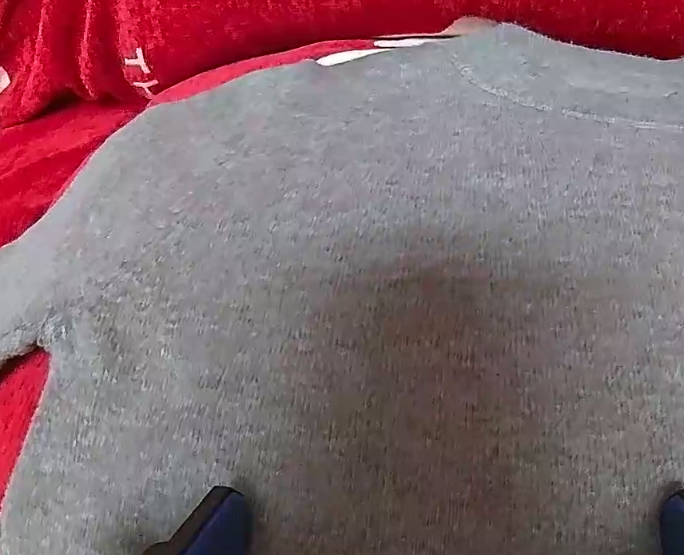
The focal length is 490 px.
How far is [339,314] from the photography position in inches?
5.59

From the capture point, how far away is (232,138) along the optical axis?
217 mm

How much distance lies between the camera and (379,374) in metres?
0.127

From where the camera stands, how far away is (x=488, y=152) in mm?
179

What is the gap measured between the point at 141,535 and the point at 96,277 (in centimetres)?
9.9

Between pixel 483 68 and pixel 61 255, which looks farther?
pixel 483 68

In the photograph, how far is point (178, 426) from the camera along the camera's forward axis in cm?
12.8

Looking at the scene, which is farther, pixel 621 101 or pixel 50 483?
pixel 621 101

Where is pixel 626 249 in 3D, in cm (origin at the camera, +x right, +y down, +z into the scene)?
(8.9, -1.1, 13.7)

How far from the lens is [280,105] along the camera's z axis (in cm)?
22.8

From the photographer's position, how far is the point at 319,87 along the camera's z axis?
23.2 cm

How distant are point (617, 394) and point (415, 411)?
0.053m

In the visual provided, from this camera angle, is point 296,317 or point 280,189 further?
point 280,189

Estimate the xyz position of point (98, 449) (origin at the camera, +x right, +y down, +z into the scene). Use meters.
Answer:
(-0.075, 0.047, 0.128)

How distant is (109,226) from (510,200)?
0.159m

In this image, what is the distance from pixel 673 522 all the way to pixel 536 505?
0.106 ft

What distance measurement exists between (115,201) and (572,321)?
0.190 metres

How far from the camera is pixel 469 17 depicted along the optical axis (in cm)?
25.3

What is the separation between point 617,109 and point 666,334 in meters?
0.127

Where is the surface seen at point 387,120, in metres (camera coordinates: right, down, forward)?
(0.017, -0.068, 0.204)

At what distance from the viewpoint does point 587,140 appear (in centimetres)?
17.7

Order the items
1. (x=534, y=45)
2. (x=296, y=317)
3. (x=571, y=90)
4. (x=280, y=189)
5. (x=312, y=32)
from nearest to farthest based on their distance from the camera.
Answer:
(x=296, y=317) < (x=280, y=189) < (x=571, y=90) < (x=534, y=45) < (x=312, y=32)

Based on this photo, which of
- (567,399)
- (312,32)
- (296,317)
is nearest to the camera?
(567,399)
